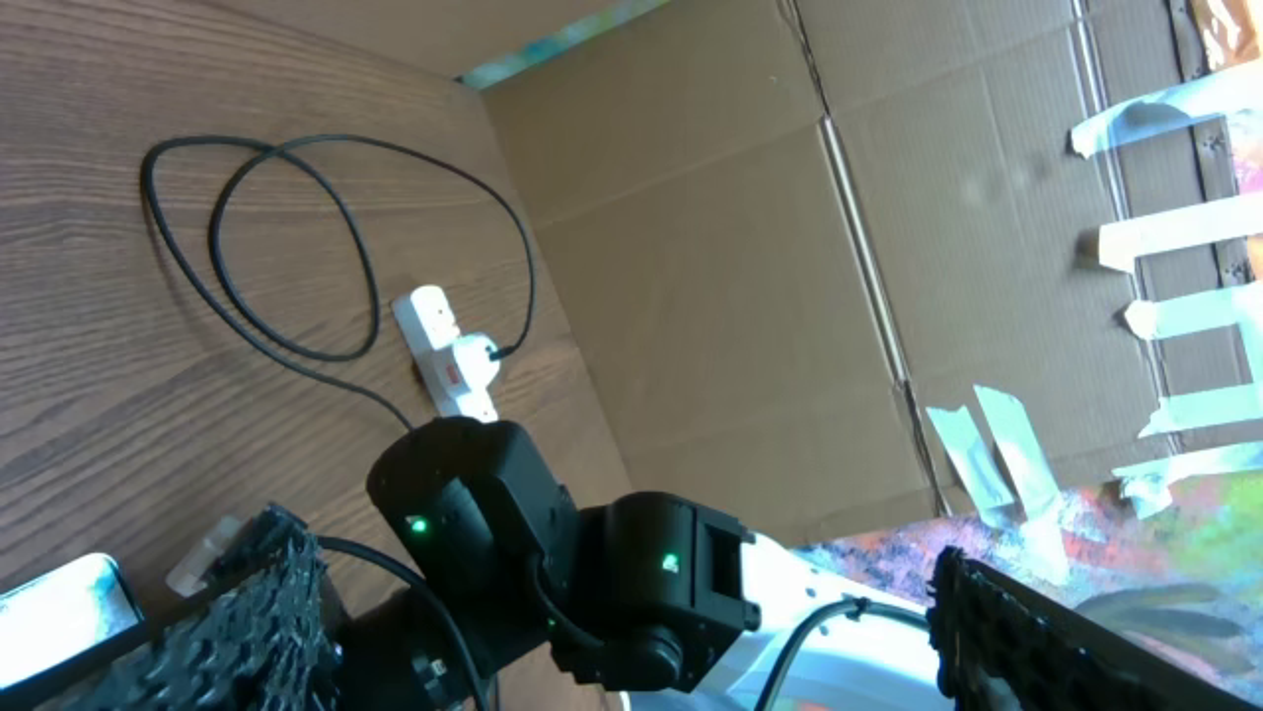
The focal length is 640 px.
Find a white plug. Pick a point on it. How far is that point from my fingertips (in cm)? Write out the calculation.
Where the fingertips would meet: at (626, 584), depth ≈ 9.5 cm
White plug: at (458, 368), depth ≈ 56.4 cm
Ahead = object depth - fingertip depth = 56.4 - 9.5 = 46.9 cm
Right of the fingertips ≈ -15.2 cm
Down from the fingertips ≈ -2.4 cm
Total distance = √(ahead² + right² + down²) = √(46.9² + (-15.2)² + (-2.4)²) = 49.4 cm
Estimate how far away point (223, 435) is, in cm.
38.7
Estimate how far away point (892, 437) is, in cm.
92.4
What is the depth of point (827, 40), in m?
0.816
